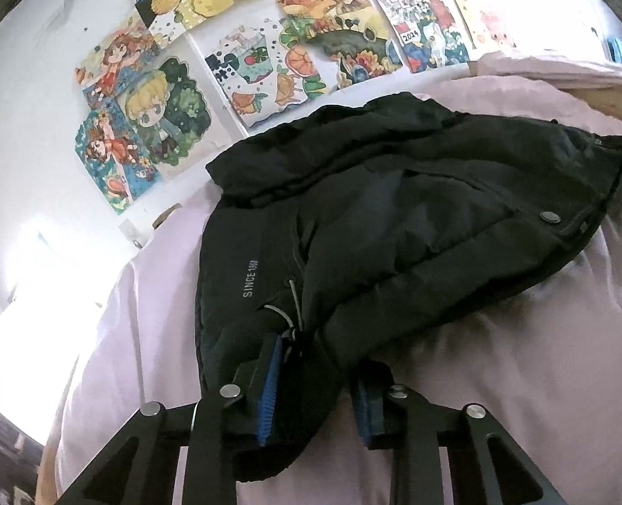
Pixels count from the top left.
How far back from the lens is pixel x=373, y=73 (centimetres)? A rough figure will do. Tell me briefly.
Pixel x=373, y=73 sits about 64cm away.

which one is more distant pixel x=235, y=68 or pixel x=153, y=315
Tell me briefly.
Pixel x=235, y=68 is the more distant one.

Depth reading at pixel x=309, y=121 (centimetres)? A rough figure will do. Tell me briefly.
That's 47cm.

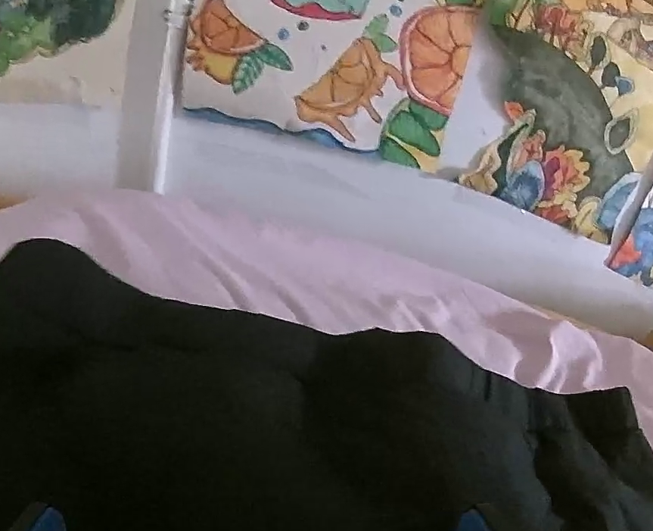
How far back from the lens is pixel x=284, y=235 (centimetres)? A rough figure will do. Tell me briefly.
Pixel x=284, y=235 sits about 41cm away.

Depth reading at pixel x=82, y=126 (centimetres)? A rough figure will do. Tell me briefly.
That's 42cm.

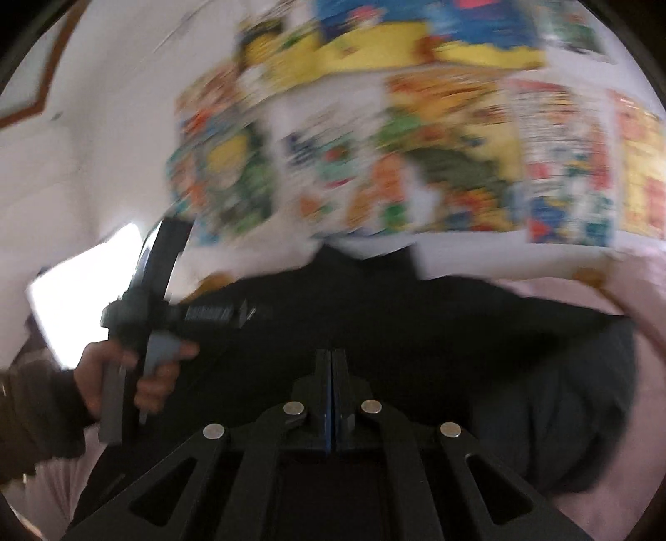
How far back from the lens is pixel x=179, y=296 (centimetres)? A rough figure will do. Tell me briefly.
Pixel x=179, y=296 sits about 101cm away.

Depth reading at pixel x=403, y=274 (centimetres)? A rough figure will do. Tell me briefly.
That's 44cm.

